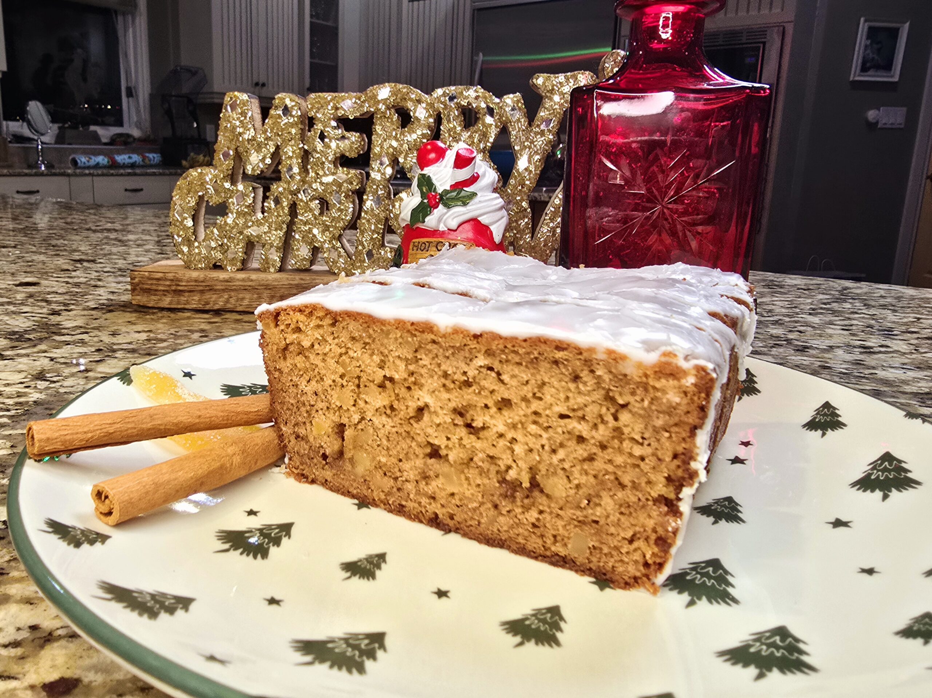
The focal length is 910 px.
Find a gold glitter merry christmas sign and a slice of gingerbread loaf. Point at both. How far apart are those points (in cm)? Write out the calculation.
Gold glitter merry christmas sign: pixel (338, 190), depth ~ 36.8 cm
Slice of gingerbread loaf: pixel (517, 401), depth ~ 21.3 cm
Offset in the image plane ~ 9.9 cm
Depth offset = 36.8 - 21.3 = 15.5 cm
Distance = sqrt(offset in the image plane**2 + depth offset**2) = sqrt(9.9**2 + 15.5**2) = 18.4 cm
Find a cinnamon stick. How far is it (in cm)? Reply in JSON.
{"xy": [142, 425], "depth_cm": 21.9}
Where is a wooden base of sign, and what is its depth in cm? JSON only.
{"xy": [217, 286], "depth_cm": 36.7}
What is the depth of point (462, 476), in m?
0.225
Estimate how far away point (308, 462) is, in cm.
24.0
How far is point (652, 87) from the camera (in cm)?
29.9
